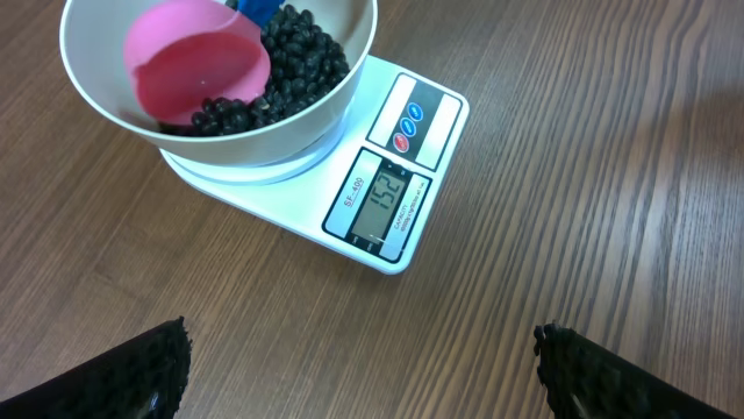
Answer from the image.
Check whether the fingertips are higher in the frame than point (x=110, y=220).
No.
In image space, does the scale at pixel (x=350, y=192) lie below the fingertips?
No.
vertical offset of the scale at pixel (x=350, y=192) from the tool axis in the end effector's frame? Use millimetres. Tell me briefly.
Shift 30 mm down.
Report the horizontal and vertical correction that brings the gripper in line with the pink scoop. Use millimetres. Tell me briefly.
The move is 98 mm left and 60 mm up.
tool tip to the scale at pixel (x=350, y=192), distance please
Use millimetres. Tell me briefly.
Around 169 mm, I'd say.
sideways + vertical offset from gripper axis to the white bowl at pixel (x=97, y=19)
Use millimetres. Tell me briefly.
Move the gripper 159 mm left and 76 mm up.
